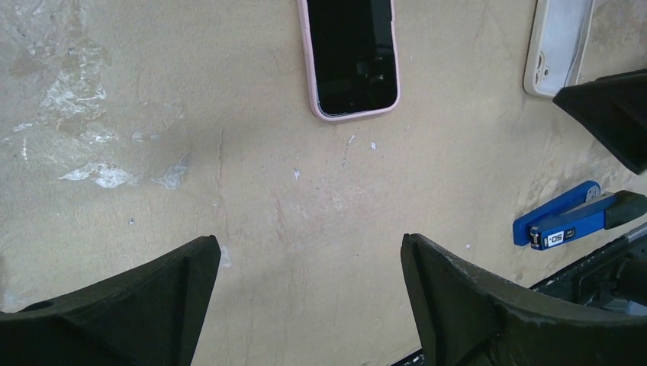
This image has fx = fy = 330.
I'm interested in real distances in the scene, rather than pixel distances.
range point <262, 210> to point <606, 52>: 0.440 m
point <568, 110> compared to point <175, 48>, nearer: Point <175, 48>
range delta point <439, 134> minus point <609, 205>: -0.058 m
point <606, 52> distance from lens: 0.385 m
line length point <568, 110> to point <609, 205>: 0.200 m
